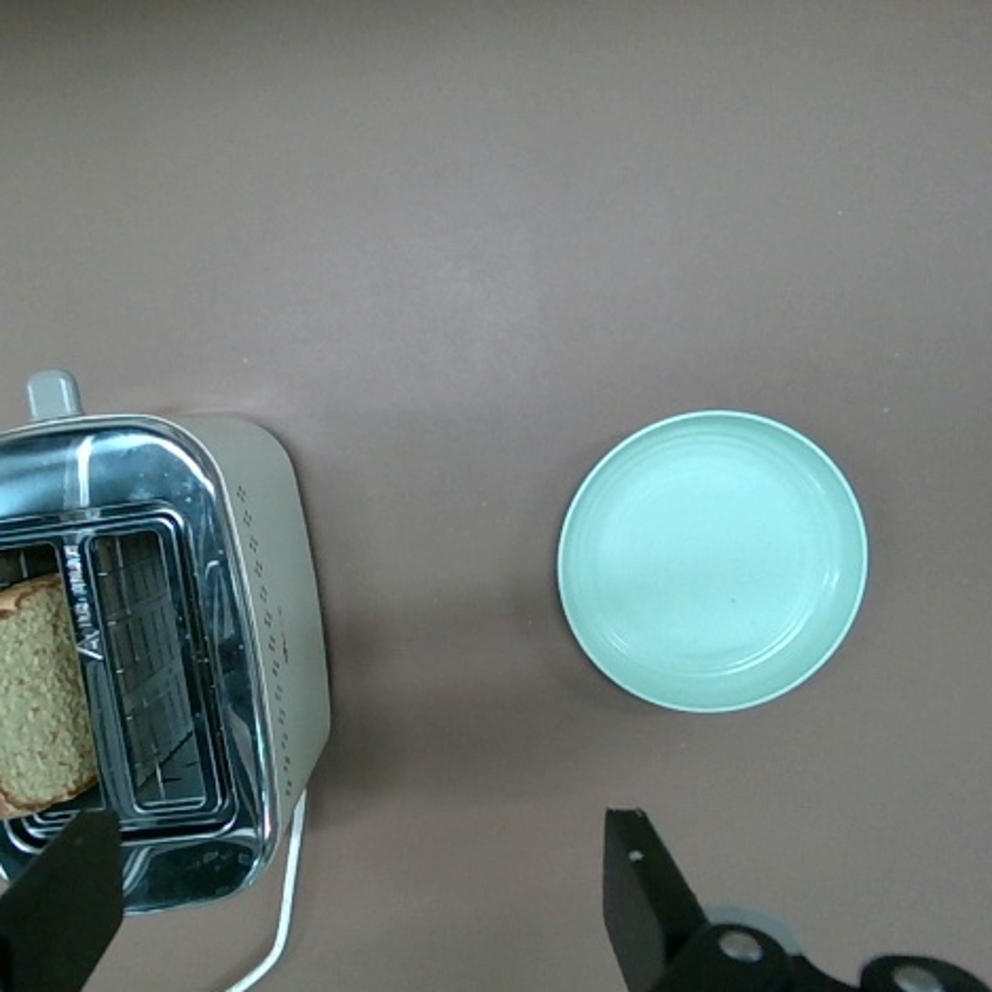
**Question:** remaining TCP advance to the slice at (20,696)?
**Answer:** 212 mm

**Question:** If I wanted my jaws lined up with the slice at (20,696), how far would I slide sideways?
**Answer:** Left 175 mm

